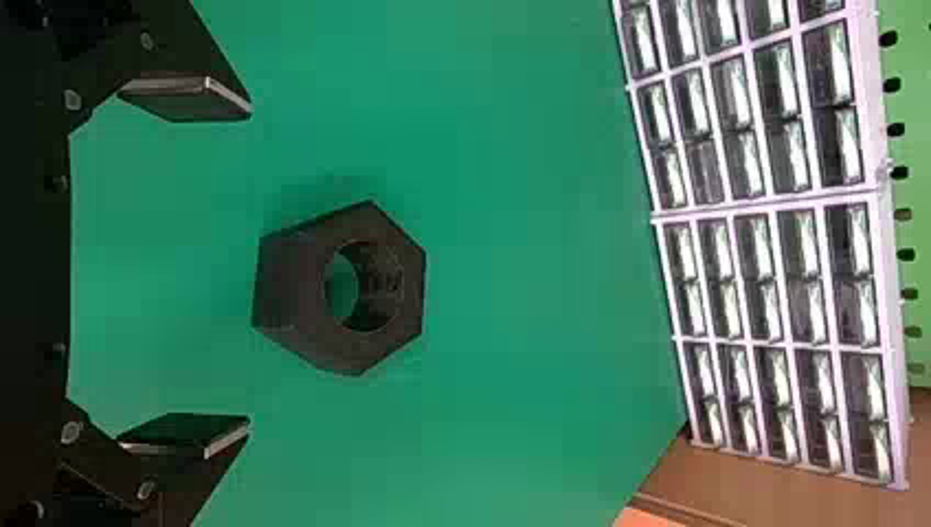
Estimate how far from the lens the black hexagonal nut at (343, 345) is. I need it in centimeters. 25.1 cm.
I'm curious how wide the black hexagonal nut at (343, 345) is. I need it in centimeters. 9.2 cm.
